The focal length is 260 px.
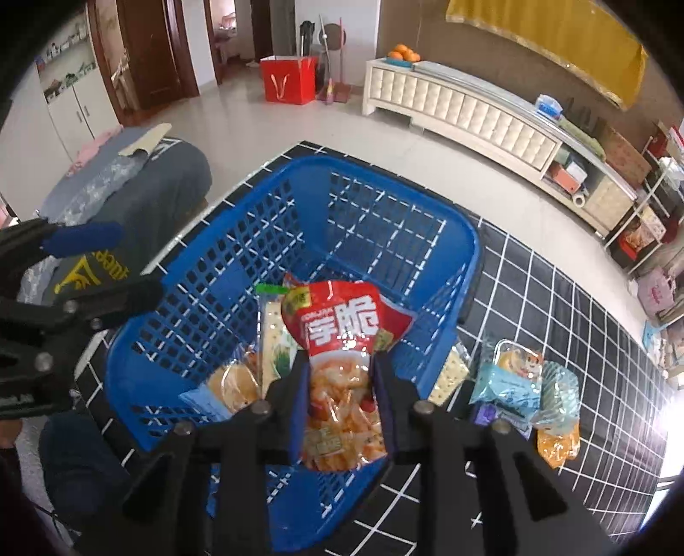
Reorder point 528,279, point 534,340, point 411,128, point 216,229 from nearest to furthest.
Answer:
point 216,229, point 534,340, point 528,279, point 411,128

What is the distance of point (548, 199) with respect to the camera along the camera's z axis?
41.51 inches

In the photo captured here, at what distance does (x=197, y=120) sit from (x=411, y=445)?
2.18m

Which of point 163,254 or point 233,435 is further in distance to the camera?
point 163,254

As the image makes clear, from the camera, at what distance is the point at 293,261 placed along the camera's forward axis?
0.29 m

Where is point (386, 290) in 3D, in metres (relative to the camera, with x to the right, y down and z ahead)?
(0.048, -0.001, 0.288)

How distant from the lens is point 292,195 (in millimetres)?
222

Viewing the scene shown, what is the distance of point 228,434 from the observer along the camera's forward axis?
6.4cm

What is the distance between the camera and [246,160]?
3.655 feet

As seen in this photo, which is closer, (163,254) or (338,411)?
(338,411)

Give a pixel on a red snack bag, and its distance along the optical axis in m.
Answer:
[342,338], 0.114 m

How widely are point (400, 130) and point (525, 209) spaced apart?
79.4cm

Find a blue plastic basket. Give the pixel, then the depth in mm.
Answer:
[470,243], 171 mm

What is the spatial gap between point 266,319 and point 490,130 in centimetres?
142.0

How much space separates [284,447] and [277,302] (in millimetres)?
186

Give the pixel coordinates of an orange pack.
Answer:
(556, 441)

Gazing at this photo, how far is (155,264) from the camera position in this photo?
290 millimetres

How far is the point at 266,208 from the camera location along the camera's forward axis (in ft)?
0.67

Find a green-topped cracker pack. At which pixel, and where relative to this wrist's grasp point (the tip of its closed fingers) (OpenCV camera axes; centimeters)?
(274, 332), offset (-6.3, 0.0, 9.8)

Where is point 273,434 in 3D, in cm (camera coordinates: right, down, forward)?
(-2.1, 4.3, 6.9)

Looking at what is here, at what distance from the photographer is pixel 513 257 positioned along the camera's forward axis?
32.0 cm

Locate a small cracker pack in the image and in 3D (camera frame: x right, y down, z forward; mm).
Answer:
(449, 377), at (103, 83, 231)
